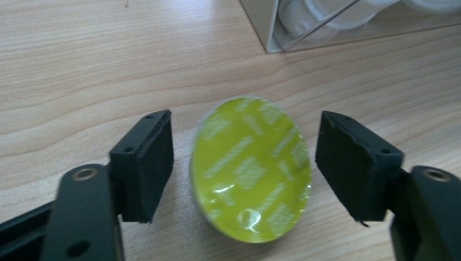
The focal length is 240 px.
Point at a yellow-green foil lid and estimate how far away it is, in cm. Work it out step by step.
Location: (250, 168)
Edges: (250, 98), (250, 241)
Size in the image = 241 − 98 = 143 px
Physical size ≈ 5.3 cm
Depth = focal length × physical size / size in the image = 240 × 5.3 / 143 = 8.9 cm
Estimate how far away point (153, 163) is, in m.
0.080
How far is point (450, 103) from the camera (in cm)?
16.0
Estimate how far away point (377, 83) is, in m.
0.161
